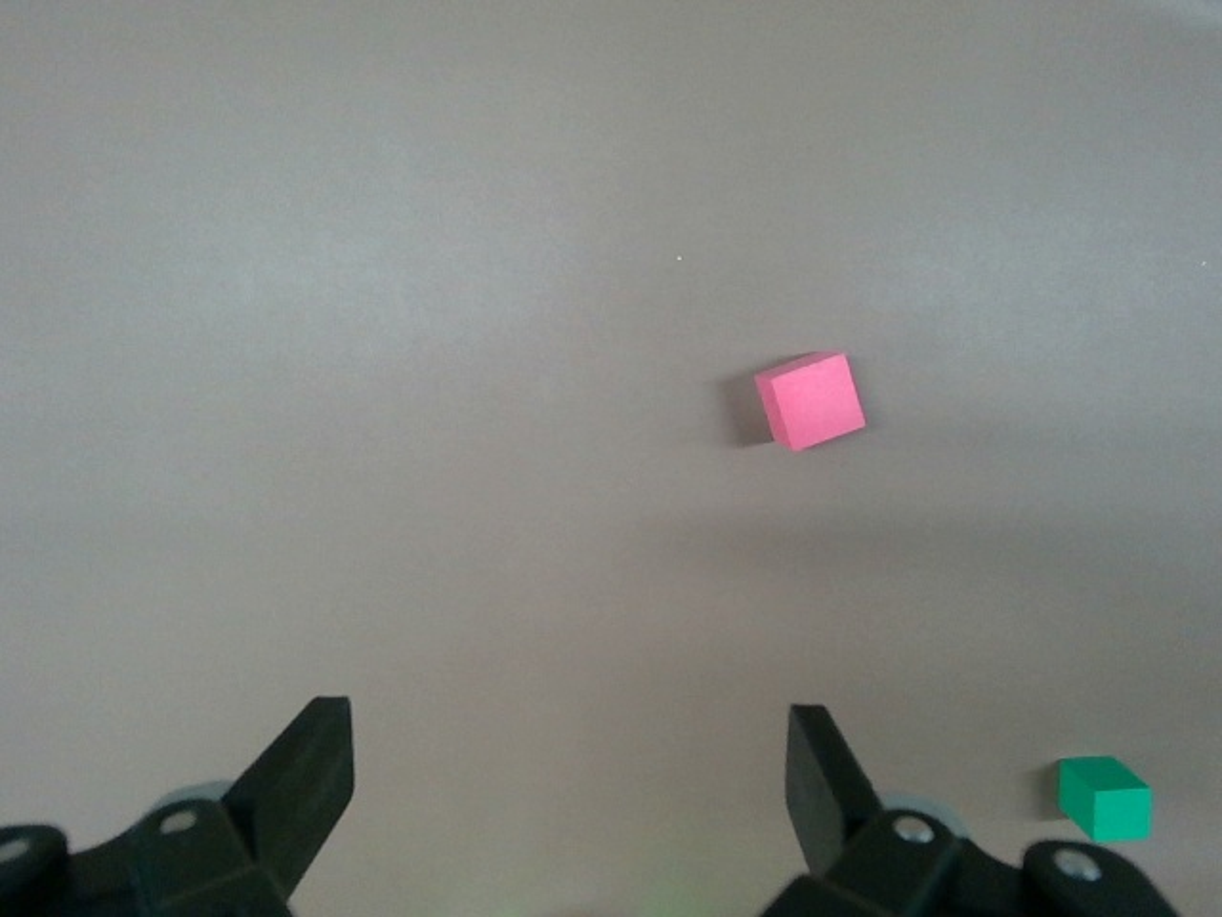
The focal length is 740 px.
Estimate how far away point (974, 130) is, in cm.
58.5
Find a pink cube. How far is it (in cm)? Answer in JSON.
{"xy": [812, 405], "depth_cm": 56.1}
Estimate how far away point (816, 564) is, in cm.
64.4
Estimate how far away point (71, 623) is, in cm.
64.3
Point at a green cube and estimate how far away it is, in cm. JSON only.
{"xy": [1104, 797], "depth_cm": 63.0}
